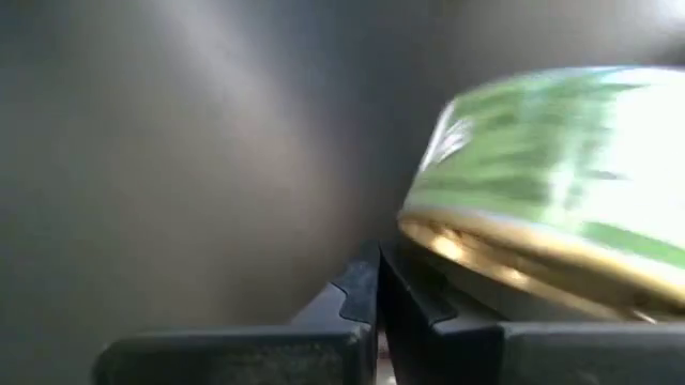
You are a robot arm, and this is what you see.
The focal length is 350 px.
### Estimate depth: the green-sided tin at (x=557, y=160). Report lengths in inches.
2.5 in

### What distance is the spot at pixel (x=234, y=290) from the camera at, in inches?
5.2 in

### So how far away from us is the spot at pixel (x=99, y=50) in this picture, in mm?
145 mm

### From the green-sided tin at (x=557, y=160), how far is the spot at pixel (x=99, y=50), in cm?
17.3 cm

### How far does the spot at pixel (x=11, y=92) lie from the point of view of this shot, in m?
0.144 m

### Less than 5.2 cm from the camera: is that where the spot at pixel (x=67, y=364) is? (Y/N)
N

